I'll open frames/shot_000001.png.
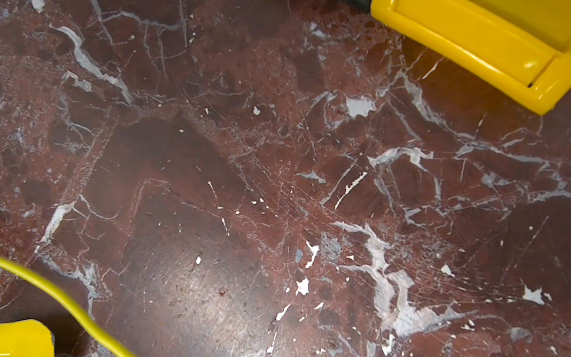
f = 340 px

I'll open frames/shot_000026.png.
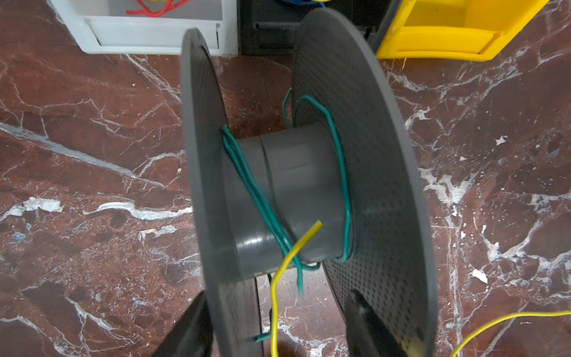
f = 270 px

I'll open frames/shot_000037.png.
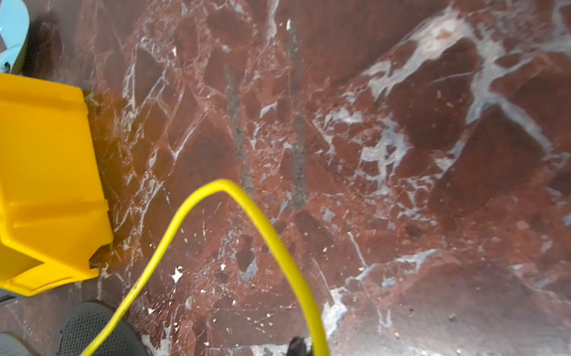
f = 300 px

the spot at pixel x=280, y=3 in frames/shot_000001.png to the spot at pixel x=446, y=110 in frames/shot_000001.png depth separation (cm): 5.7
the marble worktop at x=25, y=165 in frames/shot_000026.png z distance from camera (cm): 23.7
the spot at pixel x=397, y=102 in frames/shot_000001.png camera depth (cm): 23.1
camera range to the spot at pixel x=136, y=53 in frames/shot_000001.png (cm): 31.3
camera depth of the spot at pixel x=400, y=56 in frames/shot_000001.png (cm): 23.7
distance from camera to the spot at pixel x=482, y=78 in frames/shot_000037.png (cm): 13.2
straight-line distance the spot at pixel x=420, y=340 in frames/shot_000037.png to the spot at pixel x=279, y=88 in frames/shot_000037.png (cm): 15.7
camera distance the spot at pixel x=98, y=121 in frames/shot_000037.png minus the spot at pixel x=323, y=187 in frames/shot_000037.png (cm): 11.9
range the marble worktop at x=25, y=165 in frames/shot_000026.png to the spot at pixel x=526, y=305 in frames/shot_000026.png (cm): 59.4
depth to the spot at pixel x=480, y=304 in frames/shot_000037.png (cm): 13.5
